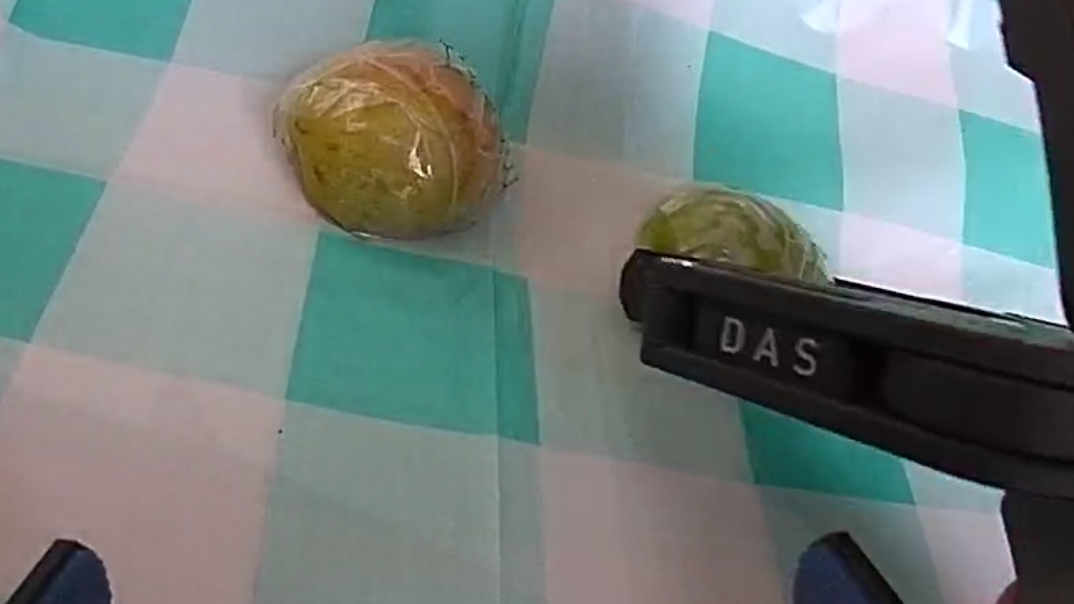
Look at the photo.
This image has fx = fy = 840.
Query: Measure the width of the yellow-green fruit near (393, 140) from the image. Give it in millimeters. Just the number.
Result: 55
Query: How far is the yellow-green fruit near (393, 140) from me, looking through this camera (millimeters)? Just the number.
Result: 208
